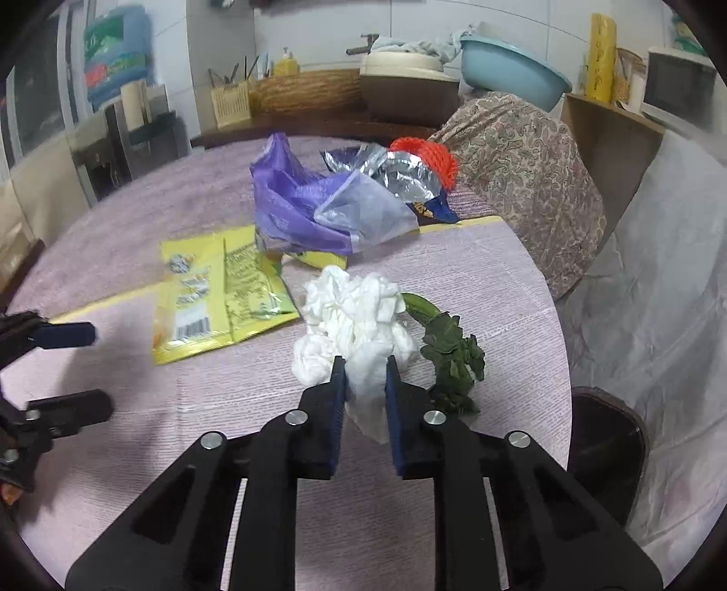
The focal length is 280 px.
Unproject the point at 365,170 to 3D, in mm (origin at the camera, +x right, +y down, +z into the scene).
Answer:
(1, -105, 223)

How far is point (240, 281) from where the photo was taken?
0.618 feet

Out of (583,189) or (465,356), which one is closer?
(465,356)

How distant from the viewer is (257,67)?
83.6 centimetres

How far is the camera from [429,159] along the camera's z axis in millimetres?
275

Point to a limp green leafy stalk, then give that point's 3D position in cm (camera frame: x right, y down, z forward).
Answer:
[449,350], at (4.6, 3.1, 14.5)

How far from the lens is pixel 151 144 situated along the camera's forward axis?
638mm

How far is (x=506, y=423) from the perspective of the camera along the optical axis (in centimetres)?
12.5

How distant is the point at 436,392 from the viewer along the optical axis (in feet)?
0.433

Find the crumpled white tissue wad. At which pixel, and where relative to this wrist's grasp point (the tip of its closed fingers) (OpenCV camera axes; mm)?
(355, 313), offset (-5, -27, 7)

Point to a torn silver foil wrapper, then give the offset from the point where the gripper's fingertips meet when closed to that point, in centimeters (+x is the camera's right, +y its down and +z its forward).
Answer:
(400, 175), offset (3.1, -14.1, 10.1)

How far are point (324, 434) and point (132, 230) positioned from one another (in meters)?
0.375

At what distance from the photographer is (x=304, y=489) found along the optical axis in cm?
10.5

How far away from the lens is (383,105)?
1.823ft

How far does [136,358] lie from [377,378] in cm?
17.2

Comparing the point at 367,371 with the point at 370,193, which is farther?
the point at 370,193

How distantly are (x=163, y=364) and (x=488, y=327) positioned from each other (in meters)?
0.218

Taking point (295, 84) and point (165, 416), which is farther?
point (295, 84)

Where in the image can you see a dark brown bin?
(609, 436)

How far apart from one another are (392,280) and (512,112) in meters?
0.587

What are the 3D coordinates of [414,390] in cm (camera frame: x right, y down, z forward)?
(1.8, 3.5, 9.5)
